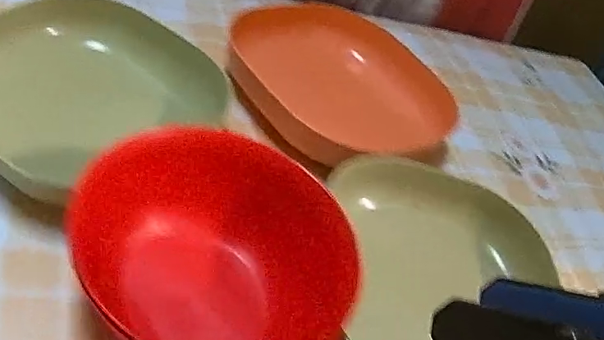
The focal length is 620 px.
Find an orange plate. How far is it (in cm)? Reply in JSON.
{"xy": [338, 87], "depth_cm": 40.7}
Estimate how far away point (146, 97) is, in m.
0.350
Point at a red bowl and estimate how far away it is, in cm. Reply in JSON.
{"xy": [206, 242], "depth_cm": 28.6}
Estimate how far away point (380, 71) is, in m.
0.427
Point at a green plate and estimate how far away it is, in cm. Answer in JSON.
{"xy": [51, 80], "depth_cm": 33.6}
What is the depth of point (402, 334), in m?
0.290
